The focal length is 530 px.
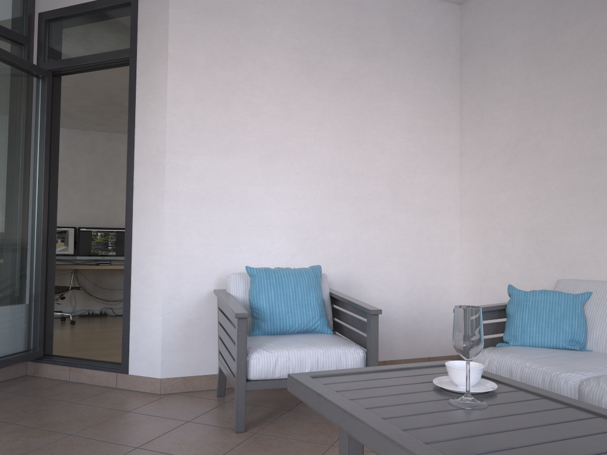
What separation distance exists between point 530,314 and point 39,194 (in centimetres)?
324

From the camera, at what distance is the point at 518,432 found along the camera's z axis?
131 cm

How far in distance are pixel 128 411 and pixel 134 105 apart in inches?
74.7

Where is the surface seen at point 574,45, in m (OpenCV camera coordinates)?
(1.67, -1.12, 3.23)

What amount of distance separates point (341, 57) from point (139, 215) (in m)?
1.81

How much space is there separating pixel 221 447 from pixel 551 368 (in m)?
1.54

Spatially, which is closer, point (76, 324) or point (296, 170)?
point (296, 170)

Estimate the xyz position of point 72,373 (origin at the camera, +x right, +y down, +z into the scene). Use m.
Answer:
(-1.56, 0.98, 3.54)

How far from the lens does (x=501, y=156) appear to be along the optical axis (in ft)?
12.4

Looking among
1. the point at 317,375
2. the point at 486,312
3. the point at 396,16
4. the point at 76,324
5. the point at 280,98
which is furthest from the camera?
the point at 76,324

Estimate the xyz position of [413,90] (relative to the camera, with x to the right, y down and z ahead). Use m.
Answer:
(0.85, -1.06, 4.05)

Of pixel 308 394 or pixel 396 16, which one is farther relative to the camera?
pixel 396 16

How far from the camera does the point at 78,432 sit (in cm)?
259

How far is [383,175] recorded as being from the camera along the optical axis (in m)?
3.92

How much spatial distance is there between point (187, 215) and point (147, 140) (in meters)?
0.55

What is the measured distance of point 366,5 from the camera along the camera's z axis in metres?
3.91

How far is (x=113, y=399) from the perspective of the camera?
315 cm

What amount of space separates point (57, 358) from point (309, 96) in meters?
2.54

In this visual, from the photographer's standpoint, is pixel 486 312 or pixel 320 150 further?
pixel 320 150

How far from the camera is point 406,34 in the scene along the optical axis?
4041mm

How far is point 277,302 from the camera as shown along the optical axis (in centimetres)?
307

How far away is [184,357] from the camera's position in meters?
3.33

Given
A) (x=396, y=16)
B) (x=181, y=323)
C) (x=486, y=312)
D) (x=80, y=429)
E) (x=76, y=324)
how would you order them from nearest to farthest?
(x=80, y=429) → (x=486, y=312) → (x=181, y=323) → (x=396, y=16) → (x=76, y=324)
